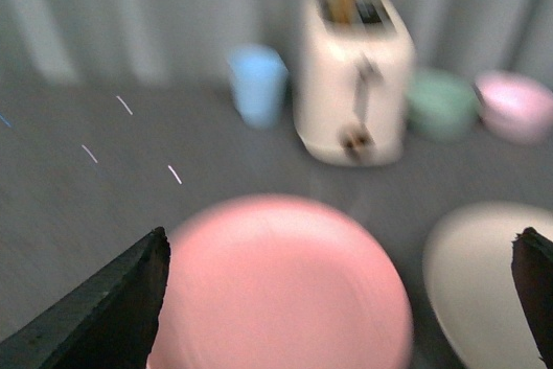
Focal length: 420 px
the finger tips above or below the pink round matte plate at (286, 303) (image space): above
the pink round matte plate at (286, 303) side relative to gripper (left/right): left
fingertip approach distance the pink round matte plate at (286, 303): 186 millimetres
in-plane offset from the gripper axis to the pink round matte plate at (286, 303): 22 millimetres left, 240 millimetres down
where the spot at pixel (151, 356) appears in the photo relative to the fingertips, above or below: below
